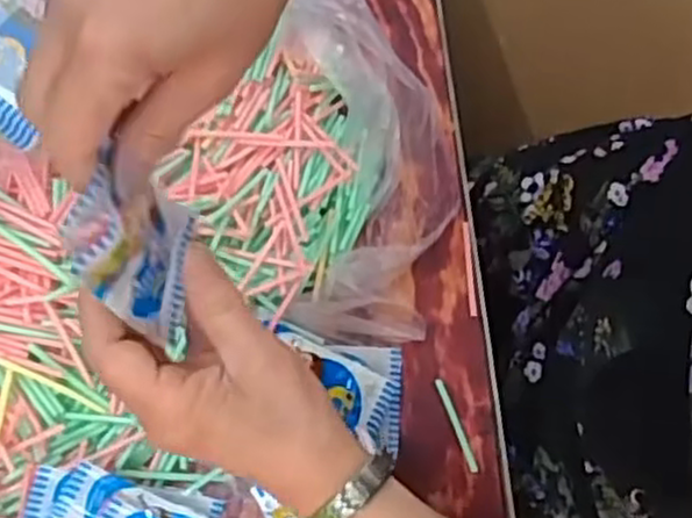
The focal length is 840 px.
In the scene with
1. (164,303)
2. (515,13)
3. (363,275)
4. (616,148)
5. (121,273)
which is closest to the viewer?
(121,273)

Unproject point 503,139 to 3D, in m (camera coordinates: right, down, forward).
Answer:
(0.156, -0.119, 0.825)

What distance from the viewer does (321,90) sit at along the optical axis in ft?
1.729

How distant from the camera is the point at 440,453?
1.634 feet

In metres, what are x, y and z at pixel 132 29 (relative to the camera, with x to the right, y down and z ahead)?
(-0.071, -0.076, 0.280)

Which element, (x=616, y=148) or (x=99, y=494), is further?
(x=616, y=148)

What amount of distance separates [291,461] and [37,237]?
0.743 feet

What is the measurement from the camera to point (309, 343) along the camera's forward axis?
0.506 m

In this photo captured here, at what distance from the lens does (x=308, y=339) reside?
507mm

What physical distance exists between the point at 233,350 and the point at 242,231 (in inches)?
6.47

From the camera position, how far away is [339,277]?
50.9 centimetres

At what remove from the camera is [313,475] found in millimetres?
348

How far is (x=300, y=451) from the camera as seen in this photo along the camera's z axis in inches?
13.62

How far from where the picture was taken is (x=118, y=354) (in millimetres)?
339

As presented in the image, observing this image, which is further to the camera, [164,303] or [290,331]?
[290,331]

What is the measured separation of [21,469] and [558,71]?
56.7 centimetres

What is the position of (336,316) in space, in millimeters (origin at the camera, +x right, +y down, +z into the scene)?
(-5, 35, 503)

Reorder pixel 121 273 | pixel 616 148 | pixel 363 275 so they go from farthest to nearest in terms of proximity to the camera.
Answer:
pixel 616 148 > pixel 363 275 > pixel 121 273

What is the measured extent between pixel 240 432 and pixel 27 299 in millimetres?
197

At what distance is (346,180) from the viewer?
51.5cm

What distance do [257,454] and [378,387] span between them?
16.4 cm

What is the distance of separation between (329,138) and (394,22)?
0.113m

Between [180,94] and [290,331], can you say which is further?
[290,331]
